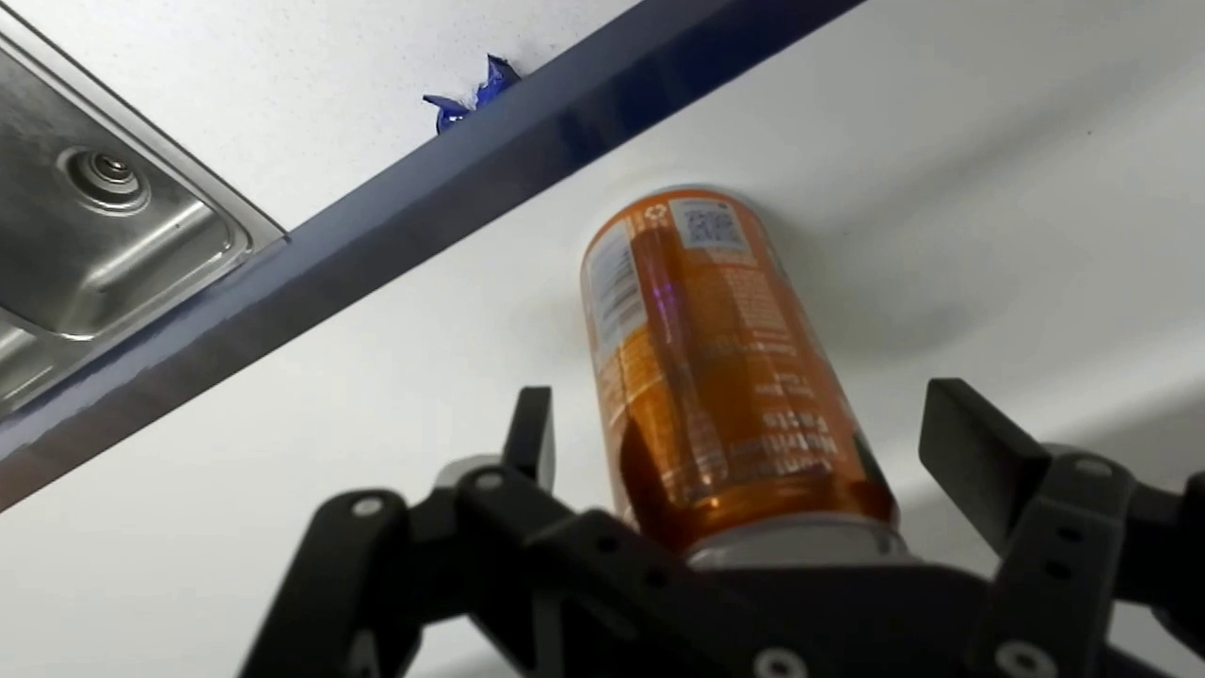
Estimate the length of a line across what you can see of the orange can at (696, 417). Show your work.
True span ≈ 5.3 cm
Edge pixels: (609, 459), (824, 356)
Span in pixels = √((824 − 609)² + (459 − 356)²) = 238 px
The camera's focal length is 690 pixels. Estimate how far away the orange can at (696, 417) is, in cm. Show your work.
Distance = focal length × true span ÷ span in pixels = 690 × 5.3 ÷ 238 = 15.4 cm
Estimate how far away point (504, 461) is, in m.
0.125
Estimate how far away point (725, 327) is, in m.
0.150
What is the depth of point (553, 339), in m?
0.213
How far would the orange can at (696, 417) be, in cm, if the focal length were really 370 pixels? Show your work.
Distance = focal length × true span ÷ span in pixels = 370 × 5.3 ÷ 238 = 8.2 cm
